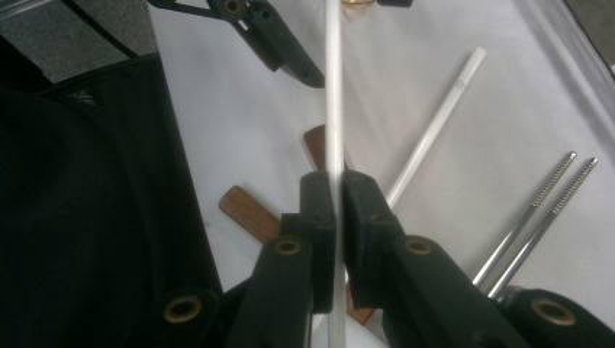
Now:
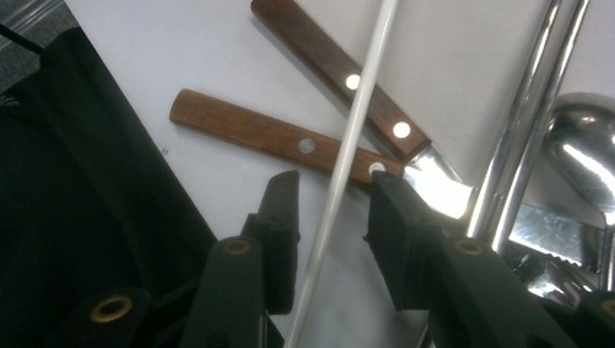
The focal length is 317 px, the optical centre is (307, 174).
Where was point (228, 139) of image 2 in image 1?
[257, 239]
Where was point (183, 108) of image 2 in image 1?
[231, 202]
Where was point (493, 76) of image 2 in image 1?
[466, 253]
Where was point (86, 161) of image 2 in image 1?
[137, 182]
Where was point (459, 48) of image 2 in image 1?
[449, 222]
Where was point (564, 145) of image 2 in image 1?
hidden
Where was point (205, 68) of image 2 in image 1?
[255, 167]
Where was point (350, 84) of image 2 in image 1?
hidden
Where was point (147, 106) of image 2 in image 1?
[203, 182]
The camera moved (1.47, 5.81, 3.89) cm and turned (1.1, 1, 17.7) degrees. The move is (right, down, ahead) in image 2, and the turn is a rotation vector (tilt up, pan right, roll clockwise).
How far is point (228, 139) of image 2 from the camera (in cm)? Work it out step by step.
Match in image 1: (257, 239)
Lens distortion: small
Without the rotation = (257, 239) rotated by (-1.1, -1, -17.7) degrees = (274, 259)
Parallax in y = 259 - 139 = 120 px
Pixels from centre = 259 - 174 = 85 px
Depth = (focal length * move down - pixels from centre * move ahead) / parallax = (317 * 5.81 - 85 * 3.89) / 120 = (1841.77 - 330.65) / 120 = 1511.12 / 120 = 12.6 cm
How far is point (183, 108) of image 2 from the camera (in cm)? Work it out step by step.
Match in image 1: (231, 202)
Lens distortion: small
Without the rotation = (231, 202) rotated by (-1.1, -1, -17.7) degrees = (238, 231)
Parallax in y = 231 - 108 = 123 px
Pixels from centre = 231 - 174 = 57 px
Depth = (focal length * move down - pixels from centre * move ahead) / parallax = (317 * 5.81 - 57 * 3.89) / 123 = (1841.77 - 221.73) / 123 = 1620.04 / 123 = 13.2 cm
